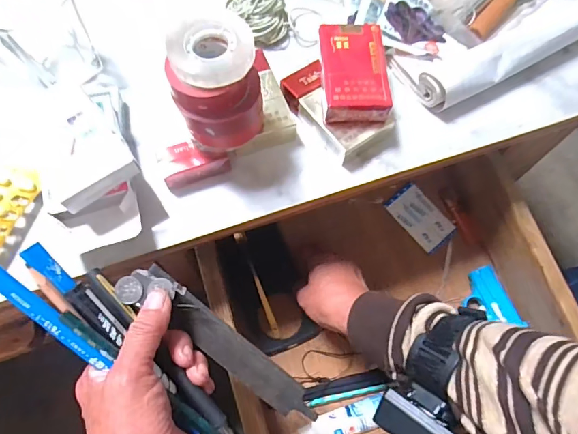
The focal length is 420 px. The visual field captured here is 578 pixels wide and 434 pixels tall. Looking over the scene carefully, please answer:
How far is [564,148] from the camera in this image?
0.94 m

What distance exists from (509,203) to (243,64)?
1.163 ft

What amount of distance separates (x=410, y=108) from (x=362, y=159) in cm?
6.9

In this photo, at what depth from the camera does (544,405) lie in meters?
0.24

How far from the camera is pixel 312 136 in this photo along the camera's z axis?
36.8 cm

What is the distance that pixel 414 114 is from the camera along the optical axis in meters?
0.38

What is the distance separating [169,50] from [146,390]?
214 mm

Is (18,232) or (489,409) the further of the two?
(18,232)

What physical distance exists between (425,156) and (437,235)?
208 mm

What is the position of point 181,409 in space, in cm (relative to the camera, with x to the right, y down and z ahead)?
(-7.0, 12.5, 27.2)

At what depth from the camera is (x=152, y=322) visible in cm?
26.6

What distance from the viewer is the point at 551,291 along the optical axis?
0.45 m

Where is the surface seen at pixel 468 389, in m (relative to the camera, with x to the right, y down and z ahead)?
(0.120, 0.115, 0.280)

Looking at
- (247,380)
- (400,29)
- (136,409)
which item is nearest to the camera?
(136,409)

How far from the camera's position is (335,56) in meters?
0.35

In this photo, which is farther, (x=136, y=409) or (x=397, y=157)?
(x=397, y=157)

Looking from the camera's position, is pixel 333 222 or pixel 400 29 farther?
pixel 333 222

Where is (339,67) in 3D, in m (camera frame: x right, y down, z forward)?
(0.041, -0.122, 0.342)

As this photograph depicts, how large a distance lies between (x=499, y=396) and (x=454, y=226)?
12.51 inches

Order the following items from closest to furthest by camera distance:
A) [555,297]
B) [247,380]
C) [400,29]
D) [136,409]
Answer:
[136,409] → [247,380] → [400,29] → [555,297]

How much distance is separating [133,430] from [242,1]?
37.8 cm

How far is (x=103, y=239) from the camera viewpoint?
1.026 feet

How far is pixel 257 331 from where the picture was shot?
49.9cm
